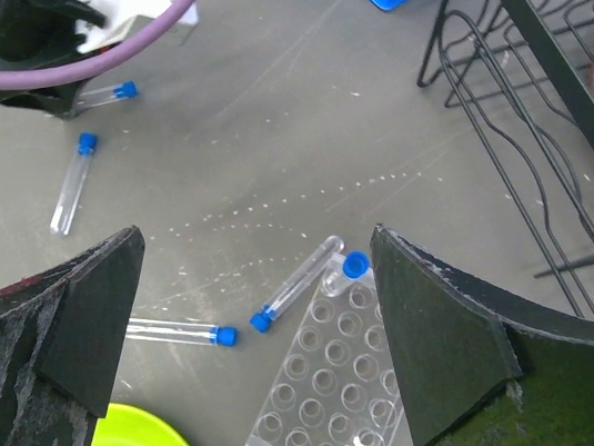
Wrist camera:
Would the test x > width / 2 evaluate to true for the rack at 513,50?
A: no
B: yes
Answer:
B
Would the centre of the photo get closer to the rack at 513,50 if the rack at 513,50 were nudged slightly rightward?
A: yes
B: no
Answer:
B
